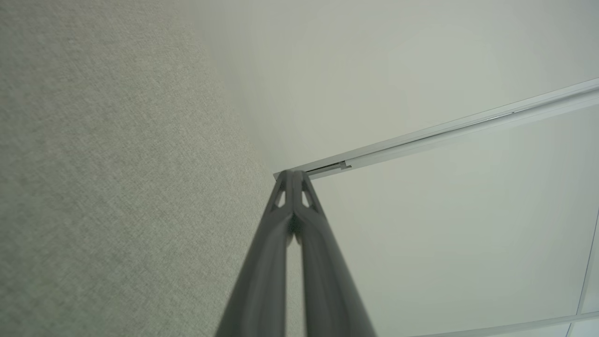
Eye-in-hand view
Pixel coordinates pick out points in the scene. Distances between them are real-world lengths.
the spot at (164, 75) → the spot at (472, 208) length	944 mm.
real distance the spot at (484, 91) to the spot at (151, 272)	814 mm.
the spot at (484, 91) camera range	618 mm.
nearer of the spot at (172, 236) and the spot at (164, 75)	The spot at (172, 236).
the spot at (142, 225) depth value	168 mm.
